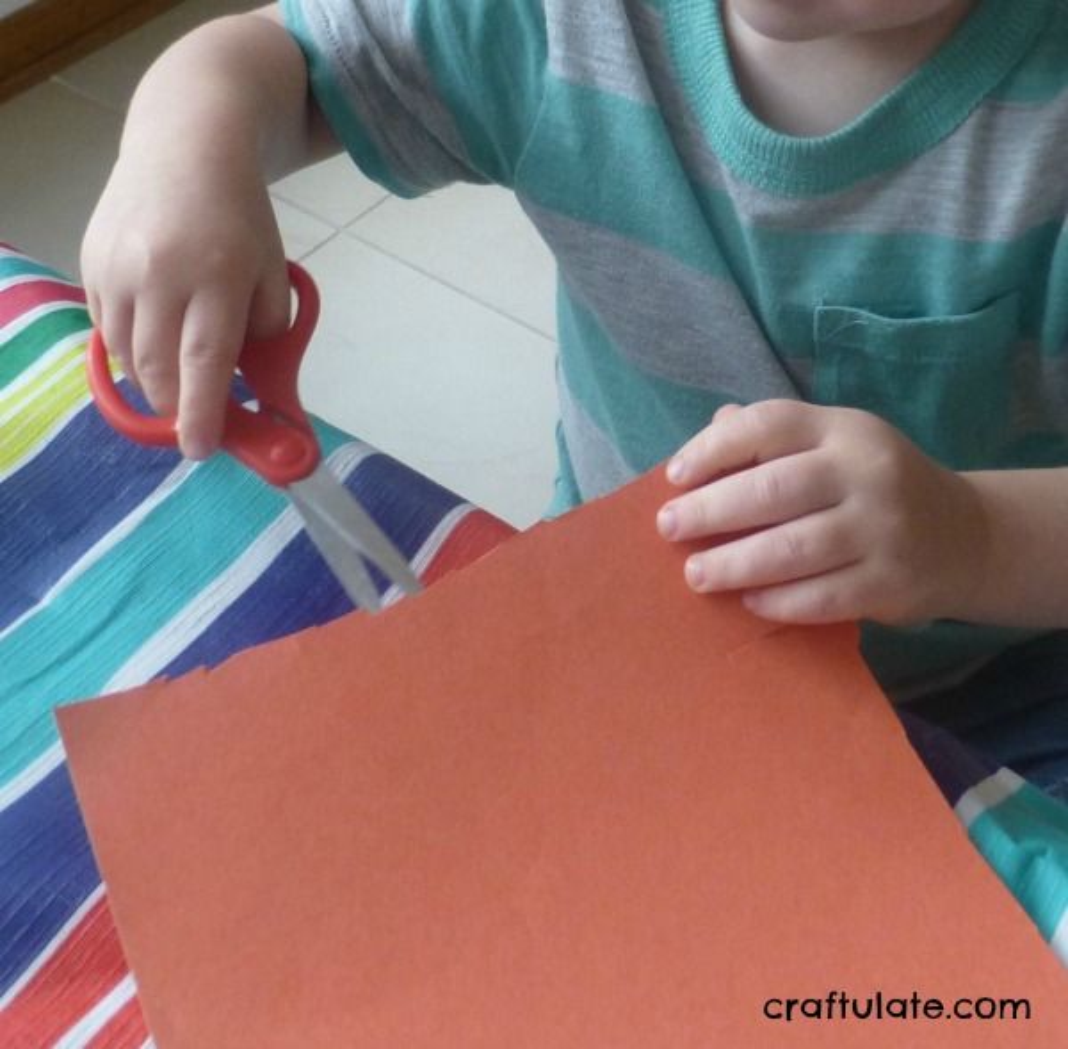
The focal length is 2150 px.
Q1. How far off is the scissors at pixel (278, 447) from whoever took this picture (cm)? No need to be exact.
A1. 59 centimetres

